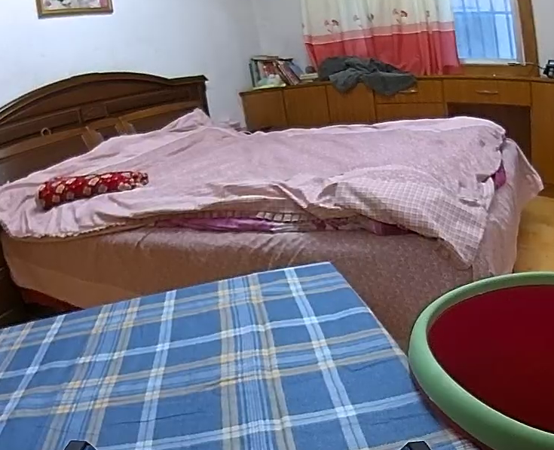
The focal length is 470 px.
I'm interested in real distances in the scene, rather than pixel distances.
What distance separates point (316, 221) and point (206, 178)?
736mm

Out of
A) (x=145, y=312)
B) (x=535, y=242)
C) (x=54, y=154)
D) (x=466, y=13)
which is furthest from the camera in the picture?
(x=466, y=13)

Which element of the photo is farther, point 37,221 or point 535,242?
point 535,242

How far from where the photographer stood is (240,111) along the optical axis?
12.801 feet

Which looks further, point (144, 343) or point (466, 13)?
point (466, 13)

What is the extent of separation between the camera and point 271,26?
12.963 ft

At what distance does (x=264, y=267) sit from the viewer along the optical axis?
110.9 centimetres

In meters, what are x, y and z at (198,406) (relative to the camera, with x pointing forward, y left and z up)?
(0.346, 0.062, -0.143)

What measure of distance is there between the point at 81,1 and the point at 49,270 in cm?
184.8

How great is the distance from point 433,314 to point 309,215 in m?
0.692

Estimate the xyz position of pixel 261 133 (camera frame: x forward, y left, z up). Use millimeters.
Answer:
(2819, 92, 561)

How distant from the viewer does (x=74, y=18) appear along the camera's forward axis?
2475 millimetres

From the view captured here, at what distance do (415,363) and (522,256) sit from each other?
6.145 ft

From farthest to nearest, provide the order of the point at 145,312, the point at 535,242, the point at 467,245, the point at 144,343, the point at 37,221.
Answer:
the point at 535,242 > the point at 37,221 > the point at 467,245 > the point at 145,312 > the point at 144,343

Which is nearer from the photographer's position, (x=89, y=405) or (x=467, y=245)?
(x=89, y=405)

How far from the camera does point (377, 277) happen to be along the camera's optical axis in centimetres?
95.7

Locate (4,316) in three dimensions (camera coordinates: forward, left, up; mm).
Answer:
(1812, 1222, -360)

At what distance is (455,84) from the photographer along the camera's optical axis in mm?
2980

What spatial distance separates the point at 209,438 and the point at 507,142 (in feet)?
7.379

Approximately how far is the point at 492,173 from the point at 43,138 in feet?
7.043

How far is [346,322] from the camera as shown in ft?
1.463

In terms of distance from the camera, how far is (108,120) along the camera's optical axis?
8.789ft

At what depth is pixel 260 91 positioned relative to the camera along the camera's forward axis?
3842 mm
